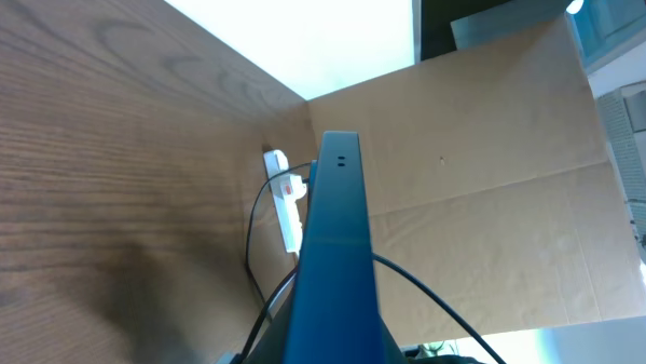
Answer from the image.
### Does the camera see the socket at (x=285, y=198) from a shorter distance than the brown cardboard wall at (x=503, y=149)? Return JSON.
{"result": true}

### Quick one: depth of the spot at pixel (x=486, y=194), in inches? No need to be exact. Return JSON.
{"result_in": 38}

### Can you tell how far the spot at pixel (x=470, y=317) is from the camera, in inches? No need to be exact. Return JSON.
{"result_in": 39}

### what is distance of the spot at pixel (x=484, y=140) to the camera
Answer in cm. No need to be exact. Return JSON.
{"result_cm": 97}

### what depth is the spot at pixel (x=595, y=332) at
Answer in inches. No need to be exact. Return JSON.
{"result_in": 122}

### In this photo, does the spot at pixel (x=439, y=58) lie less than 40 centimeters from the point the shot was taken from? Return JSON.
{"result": false}

